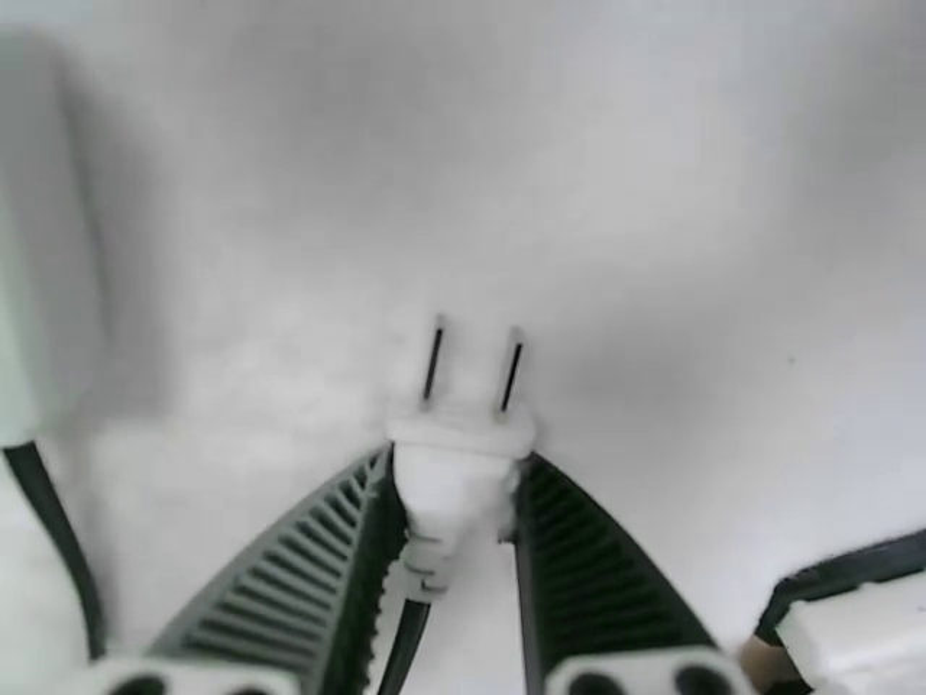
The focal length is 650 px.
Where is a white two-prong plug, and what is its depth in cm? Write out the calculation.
Pixel: (457, 448)
Endpoints: (394, 464), (531, 447)
Size in the image = √((531 - 394)² + (464 - 447)²) = 138 px
True size ≈ 2.4 cm
Depth = focal length · true size / size in the image = 650 · 2.4 / 138 = 11.3 cm
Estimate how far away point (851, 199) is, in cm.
10.8
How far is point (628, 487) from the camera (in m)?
0.133
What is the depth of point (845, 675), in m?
0.140
